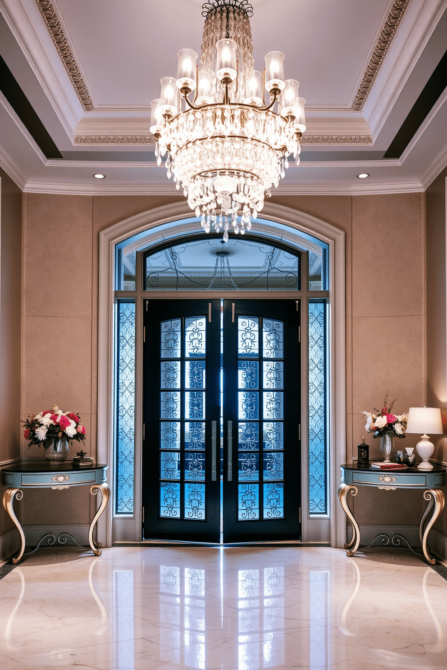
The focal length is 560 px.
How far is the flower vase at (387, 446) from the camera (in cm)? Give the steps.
Edges: (386, 434), (386, 463)
Actual size ~ 27.3 cm
Apparent size = 463 - 434 = 29 px
Depth = focal length * actual size / apparent size = 560 * 27.3 / 29 = 527.2 cm
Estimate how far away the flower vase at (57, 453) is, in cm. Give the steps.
Edges: (53, 438), (53, 466)
Actual size ~ 25.7 cm
Apparent size = 466 - 438 = 28 px
Depth = focal length * actual size / apparent size = 560 * 25.7 / 28 = 514.0 cm
